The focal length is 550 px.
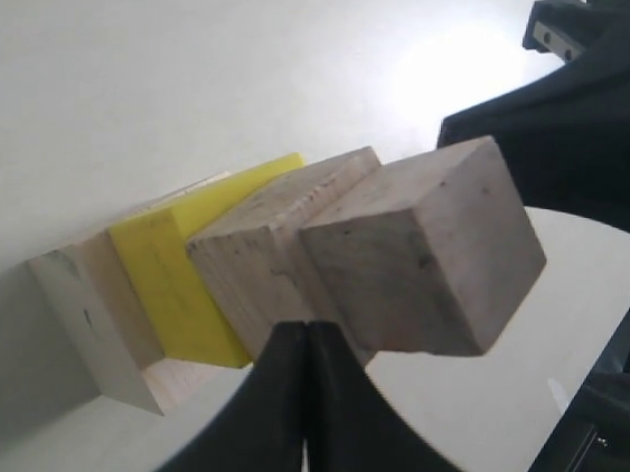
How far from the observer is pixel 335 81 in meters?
0.43

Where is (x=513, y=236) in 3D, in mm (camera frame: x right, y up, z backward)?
(48, 0, -135)

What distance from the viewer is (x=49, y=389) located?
27.6cm

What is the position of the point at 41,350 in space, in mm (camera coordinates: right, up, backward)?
(-135, -57, -276)

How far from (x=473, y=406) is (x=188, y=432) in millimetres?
268

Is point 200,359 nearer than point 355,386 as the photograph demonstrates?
No

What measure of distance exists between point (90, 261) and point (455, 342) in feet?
0.50

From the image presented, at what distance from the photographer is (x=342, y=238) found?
13.4cm

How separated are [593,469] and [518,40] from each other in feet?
1.44

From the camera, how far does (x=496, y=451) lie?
49.5cm

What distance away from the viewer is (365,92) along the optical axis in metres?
0.45

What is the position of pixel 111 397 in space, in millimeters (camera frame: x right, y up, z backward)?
(-102, -80, -278)

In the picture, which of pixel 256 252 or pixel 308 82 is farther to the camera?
pixel 308 82

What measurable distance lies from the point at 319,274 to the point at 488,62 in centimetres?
49.4

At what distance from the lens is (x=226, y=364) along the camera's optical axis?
0.625 feet

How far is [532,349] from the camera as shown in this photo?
1.807 ft

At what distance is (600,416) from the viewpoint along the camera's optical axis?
0.56 meters

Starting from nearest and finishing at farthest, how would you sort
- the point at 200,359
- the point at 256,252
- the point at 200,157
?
the point at 256,252 < the point at 200,359 < the point at 200,157

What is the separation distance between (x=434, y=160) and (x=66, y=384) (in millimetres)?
230

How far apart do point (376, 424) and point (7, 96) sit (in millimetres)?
278

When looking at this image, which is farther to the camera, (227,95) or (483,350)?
(227,95)

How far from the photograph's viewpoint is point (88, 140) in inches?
11.91

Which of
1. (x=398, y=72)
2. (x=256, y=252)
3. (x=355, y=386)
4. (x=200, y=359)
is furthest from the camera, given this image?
(x=398, y=72)
